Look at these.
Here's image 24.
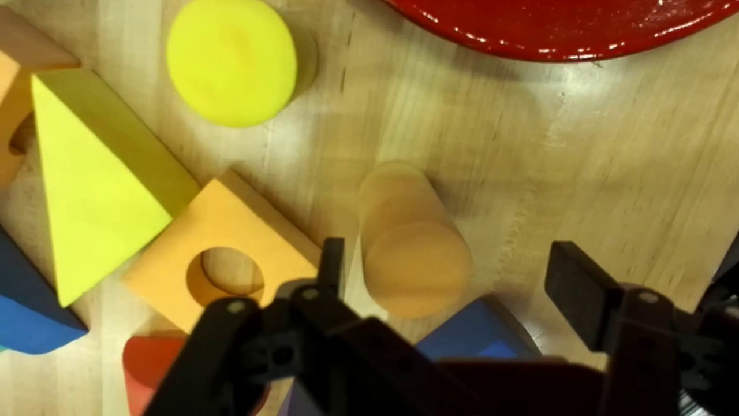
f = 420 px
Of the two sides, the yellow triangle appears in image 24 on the left.
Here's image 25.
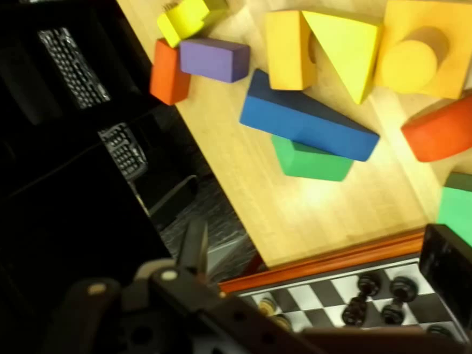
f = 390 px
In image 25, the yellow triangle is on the right.
